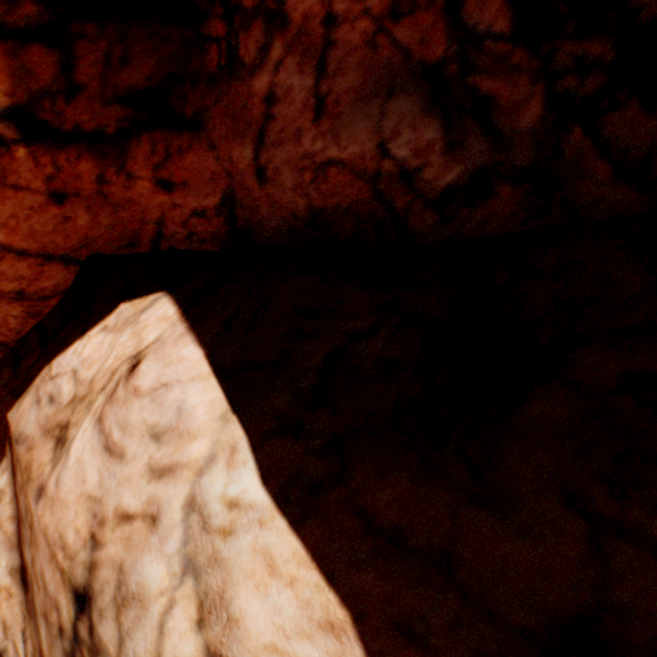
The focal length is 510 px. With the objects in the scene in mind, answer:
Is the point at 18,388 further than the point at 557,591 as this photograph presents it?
Yes

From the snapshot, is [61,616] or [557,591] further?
[61,616]

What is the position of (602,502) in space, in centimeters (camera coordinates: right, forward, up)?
(153, 292, -96)

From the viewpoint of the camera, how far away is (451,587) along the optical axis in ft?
9.82

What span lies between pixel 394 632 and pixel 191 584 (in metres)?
1.50

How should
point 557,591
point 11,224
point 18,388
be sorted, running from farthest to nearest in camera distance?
point 18,388
point 11,224
point 557,591

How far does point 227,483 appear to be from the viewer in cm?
384

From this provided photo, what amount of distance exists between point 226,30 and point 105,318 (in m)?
3.36

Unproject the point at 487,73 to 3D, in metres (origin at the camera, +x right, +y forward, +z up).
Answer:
(1.33, 4.08, 2.13)

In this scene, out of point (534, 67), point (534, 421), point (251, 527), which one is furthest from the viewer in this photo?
point (534, 67)

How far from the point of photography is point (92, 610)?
4.14 meters

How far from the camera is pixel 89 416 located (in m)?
4.92

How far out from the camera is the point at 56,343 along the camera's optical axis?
20.8ft

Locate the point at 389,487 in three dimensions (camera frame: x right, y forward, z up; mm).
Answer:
(390, 3316, -1002)

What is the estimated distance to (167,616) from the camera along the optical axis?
12.3 feet

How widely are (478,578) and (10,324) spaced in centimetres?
635

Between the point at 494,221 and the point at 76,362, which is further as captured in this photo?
the point at 76,362

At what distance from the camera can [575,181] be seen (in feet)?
14.1

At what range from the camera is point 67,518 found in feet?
15.2

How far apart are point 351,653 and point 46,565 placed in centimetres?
314

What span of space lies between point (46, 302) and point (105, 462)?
2.89 m

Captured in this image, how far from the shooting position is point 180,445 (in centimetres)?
414

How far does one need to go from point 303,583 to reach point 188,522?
105 cm
